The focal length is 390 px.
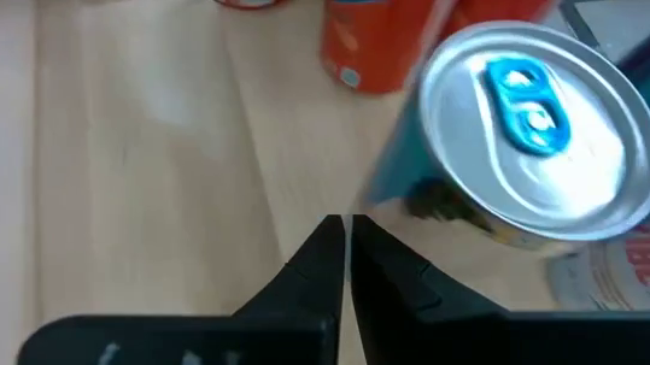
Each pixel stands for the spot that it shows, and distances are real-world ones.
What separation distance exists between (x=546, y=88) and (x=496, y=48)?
0.017 meters

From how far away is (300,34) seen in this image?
25.1 cm

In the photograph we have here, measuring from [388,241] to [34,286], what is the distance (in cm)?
23.2

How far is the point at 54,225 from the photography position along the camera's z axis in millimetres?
235

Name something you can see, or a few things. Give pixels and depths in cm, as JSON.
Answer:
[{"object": "blue-tabbed silver-topped can", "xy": [536, 135], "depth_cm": 9.5}, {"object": "light wood floor", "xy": [112, 135], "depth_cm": 26.0}]

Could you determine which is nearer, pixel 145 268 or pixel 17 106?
pixel 145 268

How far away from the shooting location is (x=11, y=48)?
27.6 centimetres

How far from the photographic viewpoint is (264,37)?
9.75 inches

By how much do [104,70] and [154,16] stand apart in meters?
0.060

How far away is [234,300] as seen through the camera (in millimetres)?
232

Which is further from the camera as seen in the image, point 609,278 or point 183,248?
point 183,248

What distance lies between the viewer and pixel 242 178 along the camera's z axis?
10.22 inches

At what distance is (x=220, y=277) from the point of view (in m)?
0.236

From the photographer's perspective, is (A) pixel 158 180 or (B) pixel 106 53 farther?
(B) pixel 106 53

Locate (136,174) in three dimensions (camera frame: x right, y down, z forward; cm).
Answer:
(-12.4, -0.6, 25.3)

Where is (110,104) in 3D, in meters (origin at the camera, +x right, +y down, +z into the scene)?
(-0.152, -0.055, 0.269)

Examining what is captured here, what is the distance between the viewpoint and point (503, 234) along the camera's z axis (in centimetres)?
9.1

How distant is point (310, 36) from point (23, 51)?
0.215 meters
